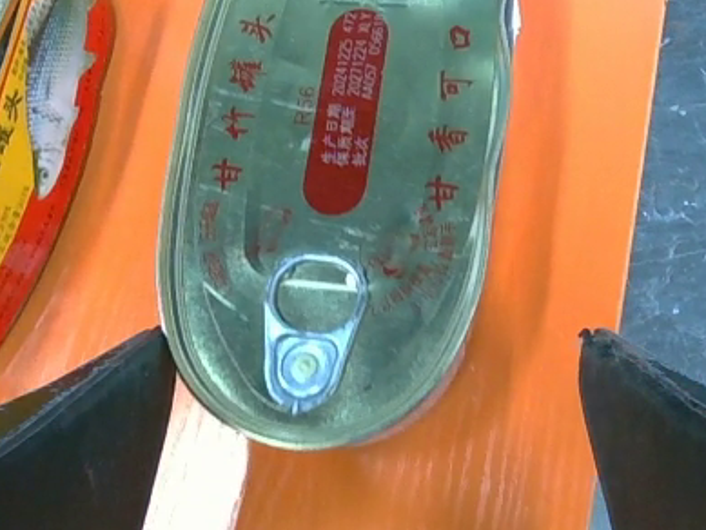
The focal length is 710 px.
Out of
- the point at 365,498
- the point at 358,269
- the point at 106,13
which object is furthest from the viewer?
the point at 106,13

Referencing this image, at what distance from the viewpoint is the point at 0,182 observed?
0.173 m

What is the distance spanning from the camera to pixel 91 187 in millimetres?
203

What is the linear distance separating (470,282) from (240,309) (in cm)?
4.7

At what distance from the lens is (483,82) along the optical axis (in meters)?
0.151

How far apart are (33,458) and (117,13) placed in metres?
0.164

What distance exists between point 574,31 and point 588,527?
0.129 metres

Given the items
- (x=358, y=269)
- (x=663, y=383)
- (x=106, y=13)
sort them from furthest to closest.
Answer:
(x=106, y=13) > (x=358, y=269) > (x=663, y=383)

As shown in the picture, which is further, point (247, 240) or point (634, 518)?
point (247, 240)

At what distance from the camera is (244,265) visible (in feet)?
0.488

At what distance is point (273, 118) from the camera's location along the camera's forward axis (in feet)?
0.517

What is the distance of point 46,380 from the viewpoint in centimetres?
19.0

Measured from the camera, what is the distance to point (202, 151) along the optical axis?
0.157 metres

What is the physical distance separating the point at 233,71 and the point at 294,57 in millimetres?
14

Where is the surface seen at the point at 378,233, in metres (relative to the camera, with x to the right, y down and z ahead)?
(0.005, -0.007, 0.147)

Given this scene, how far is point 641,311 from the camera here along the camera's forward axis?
50.4 cm

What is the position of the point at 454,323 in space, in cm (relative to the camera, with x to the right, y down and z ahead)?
(2.0, 1.2, 13.8)

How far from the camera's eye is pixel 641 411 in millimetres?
114

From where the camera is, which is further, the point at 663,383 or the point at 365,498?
the point at 365,498

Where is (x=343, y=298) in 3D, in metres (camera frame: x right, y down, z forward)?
(-0.002, 0.007, 0.144)

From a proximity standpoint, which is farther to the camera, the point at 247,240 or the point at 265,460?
the point at 265,460

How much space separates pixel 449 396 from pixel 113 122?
0.124m

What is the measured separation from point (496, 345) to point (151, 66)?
0.421ft
